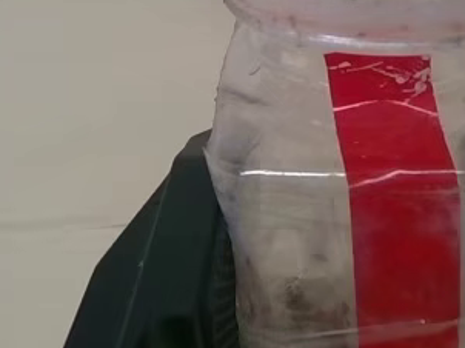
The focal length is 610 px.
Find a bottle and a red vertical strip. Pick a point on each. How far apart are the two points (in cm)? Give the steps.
Bottle: at (382, 157), depth ≈ 6.4 cm
Red vertical strip: at (404, 185), depth ≈ 6.2 cm
Offset in the image plane ≈ 0.3 cm
Depth offset = 6.4 − 6.2 = 0.2 cm
Straight-line distance = √(offset in the image plane² + depth offset²) = √(0.3² + 0.2²) = 0.4 cm
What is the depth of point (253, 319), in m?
0.070
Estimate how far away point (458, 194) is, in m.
0.062
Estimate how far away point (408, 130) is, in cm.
6.6
